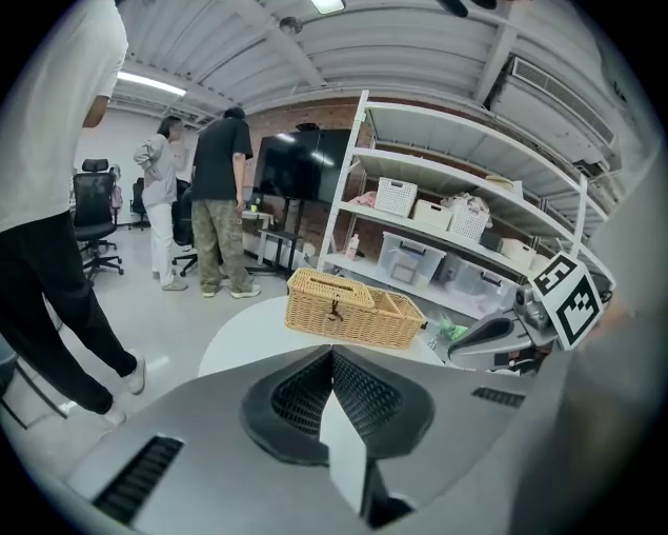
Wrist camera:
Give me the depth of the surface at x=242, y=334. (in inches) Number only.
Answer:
11
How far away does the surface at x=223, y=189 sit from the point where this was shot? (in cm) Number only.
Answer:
96
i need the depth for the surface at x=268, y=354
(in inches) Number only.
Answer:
10
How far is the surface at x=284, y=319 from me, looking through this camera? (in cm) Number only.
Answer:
32
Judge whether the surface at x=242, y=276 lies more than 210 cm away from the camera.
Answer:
no
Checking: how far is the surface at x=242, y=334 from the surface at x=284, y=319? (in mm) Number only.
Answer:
91
